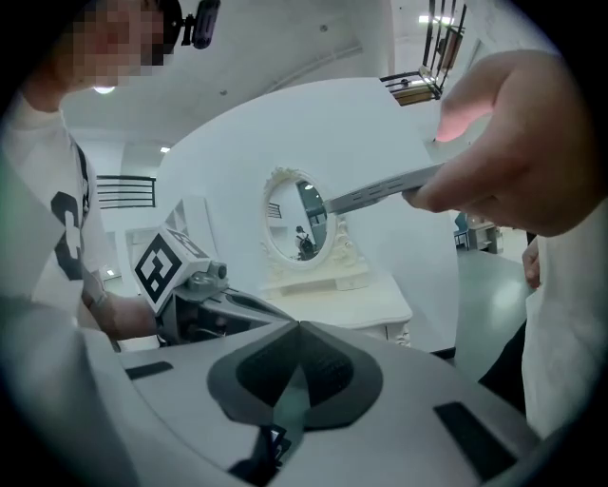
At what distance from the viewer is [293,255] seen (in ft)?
3.318

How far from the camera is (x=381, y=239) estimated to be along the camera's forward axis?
0.742 meters

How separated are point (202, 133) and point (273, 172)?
1.480 m

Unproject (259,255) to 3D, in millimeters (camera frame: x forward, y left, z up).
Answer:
(1166, 344, -33)

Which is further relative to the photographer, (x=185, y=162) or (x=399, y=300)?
(x=185, y=162)

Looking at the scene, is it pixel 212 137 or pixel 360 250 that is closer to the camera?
pixel 360 250

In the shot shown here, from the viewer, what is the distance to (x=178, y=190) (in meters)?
1.686

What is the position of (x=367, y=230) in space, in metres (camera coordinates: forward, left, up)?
(0.767, -0.375, 0.118)

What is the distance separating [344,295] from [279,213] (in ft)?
2.285

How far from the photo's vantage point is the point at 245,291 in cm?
133.3

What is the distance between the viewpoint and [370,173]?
0.712 m

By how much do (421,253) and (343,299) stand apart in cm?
51.5

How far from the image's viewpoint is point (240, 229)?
121.1cm

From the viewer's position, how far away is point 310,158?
83.3cm

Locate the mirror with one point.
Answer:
(298, 224)

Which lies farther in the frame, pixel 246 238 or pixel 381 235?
pixel 246 238

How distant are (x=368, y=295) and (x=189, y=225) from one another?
5.201 feet

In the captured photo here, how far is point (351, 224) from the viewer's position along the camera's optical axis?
798mm
